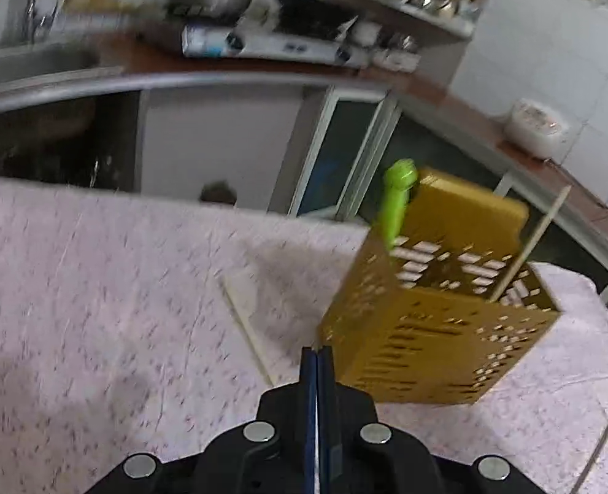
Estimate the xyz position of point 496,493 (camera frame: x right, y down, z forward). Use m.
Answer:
(0.034, 0.043, 0.050)

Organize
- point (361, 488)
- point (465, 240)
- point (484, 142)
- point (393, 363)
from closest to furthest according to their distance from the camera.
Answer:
1. point (361, 488)
2. point (393, 363)
3. point (465, 240)
4. point (484, 142)

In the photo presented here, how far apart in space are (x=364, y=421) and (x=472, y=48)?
192.7cm

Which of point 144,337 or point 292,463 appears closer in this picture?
point 292,463

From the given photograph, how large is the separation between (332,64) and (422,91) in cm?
48.6

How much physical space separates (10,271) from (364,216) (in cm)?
145.1

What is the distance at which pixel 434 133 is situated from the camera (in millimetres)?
1260

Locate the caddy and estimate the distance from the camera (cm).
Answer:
(445, 329), 23.3 cm

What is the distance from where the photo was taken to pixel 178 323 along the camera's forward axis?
288 mm

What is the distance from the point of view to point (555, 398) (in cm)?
34.4

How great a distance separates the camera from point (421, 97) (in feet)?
4.30

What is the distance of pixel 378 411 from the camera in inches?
11.20

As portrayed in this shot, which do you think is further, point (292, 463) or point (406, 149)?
point (406, 149)

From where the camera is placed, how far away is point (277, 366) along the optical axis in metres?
0.29

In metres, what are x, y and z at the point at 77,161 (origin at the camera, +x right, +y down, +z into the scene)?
(-0.744, -0.290, 1.066)

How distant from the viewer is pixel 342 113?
4.051ft

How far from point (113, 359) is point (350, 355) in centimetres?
17.3

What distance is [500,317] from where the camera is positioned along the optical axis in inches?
9.11
